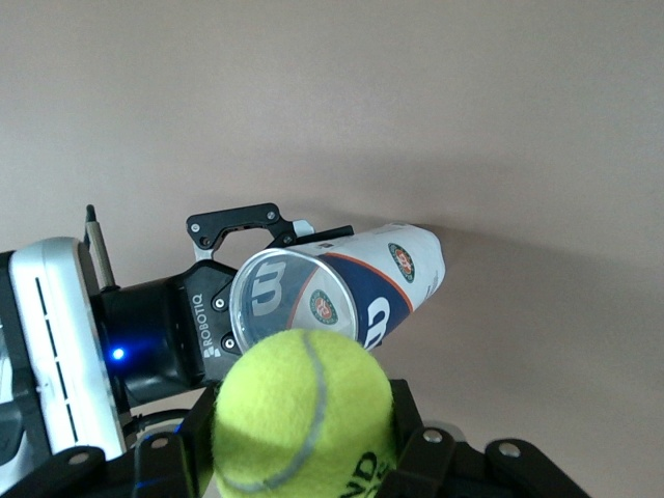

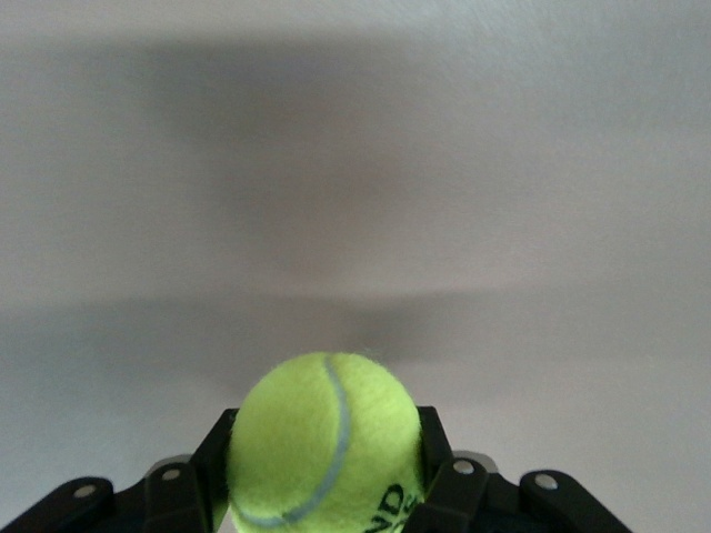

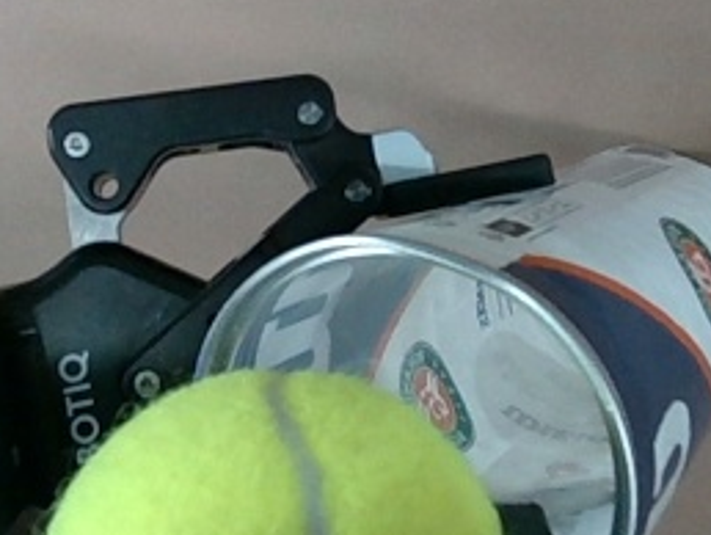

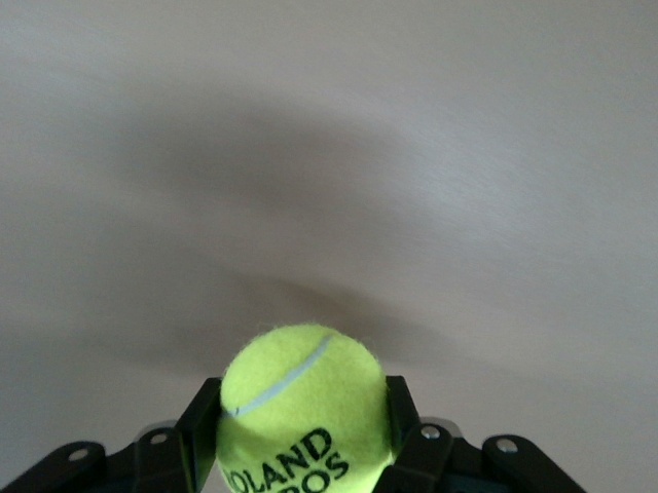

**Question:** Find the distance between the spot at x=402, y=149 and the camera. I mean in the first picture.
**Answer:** 15 in

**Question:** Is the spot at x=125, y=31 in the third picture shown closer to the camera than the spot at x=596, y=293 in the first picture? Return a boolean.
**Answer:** false

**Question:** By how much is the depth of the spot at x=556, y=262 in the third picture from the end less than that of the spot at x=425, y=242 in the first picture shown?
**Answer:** 6 in

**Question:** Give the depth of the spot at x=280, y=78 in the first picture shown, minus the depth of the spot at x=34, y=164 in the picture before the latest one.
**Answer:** -3 in

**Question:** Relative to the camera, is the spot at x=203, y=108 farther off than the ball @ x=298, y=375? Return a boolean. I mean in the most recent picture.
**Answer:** true

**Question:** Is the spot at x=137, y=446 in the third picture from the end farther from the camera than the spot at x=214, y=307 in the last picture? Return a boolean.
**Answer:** true

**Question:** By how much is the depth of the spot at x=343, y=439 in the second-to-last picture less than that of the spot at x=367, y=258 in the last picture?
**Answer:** 2 in

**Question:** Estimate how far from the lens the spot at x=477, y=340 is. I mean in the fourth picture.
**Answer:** 8 in

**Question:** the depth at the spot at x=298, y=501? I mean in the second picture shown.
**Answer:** 4 in

